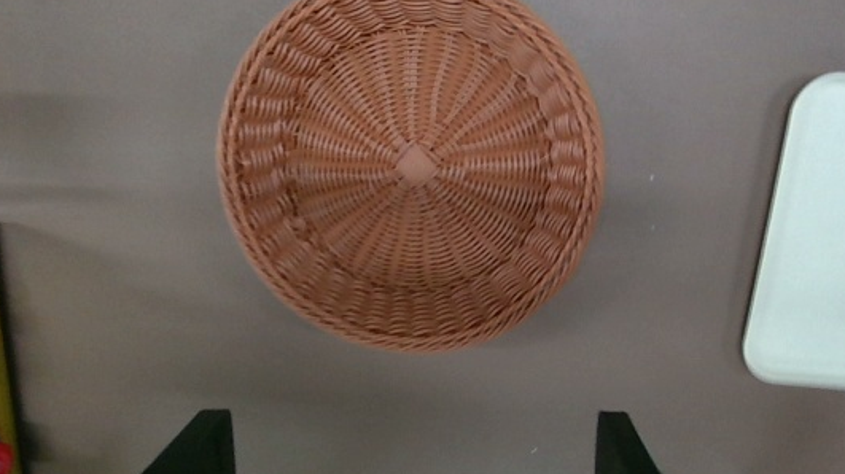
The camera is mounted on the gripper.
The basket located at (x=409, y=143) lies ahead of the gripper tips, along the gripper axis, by 353 millimetres.
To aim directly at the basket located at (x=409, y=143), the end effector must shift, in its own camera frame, up.
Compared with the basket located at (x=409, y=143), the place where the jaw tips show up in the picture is lower.
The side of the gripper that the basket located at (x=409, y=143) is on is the left.
